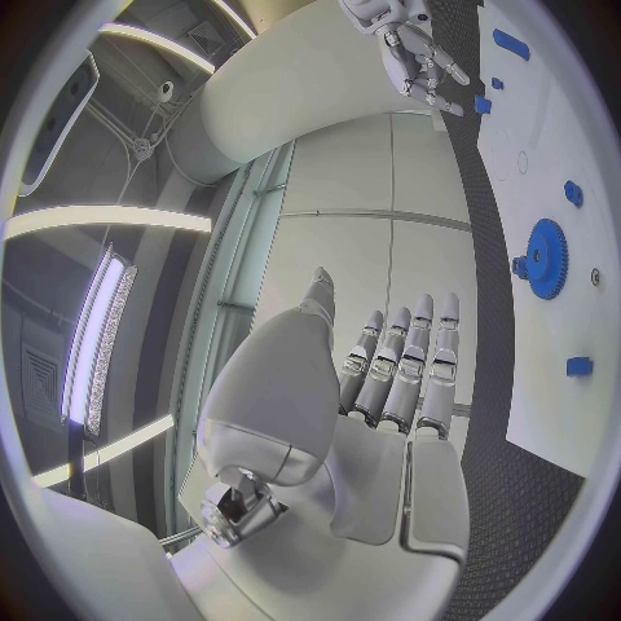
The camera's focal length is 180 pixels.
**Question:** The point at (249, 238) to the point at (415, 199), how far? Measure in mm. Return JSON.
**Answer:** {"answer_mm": 1623}

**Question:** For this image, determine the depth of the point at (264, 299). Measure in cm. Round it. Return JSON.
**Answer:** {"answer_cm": 116}

